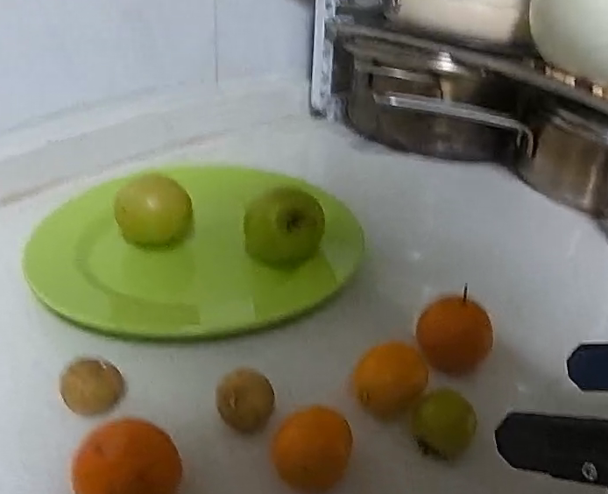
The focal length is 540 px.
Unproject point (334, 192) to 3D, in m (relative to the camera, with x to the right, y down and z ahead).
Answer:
(0.026, -0.048, 0.468)

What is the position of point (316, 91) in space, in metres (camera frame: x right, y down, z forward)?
(0.019, -0.191, 0.639)

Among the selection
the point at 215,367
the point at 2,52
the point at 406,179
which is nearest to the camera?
the point at 215,367

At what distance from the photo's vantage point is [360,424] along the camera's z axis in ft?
0.78

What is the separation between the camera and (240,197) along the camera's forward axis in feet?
1.37

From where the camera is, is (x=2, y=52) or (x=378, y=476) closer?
(x=378, y=476)

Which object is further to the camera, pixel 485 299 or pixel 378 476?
pixel 485 299

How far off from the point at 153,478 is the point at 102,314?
4.75 inches

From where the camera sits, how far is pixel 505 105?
1.810 ft

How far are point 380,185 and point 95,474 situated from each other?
381 mm

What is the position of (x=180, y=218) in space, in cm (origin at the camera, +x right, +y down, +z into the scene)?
(-7.8, -2.0, 34.1)

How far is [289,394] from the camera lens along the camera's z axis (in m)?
0.25

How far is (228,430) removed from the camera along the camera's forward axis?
22.8cm

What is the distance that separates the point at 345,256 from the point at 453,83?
0.949 feet

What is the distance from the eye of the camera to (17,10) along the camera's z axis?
392 mm

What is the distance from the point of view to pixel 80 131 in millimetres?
471

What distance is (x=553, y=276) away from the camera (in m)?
0.38

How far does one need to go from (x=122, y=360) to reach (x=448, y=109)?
38.5 cm

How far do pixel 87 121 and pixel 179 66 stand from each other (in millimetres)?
115

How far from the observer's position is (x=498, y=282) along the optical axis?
363 mm

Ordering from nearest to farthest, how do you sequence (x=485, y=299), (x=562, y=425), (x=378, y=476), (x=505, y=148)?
(x=562, y=425), (x=378, y=476), (x=485, y=299), (x=505, y=148)

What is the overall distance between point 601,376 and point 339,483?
0.382 ft

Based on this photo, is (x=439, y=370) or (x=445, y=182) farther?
(x=445, y=182)
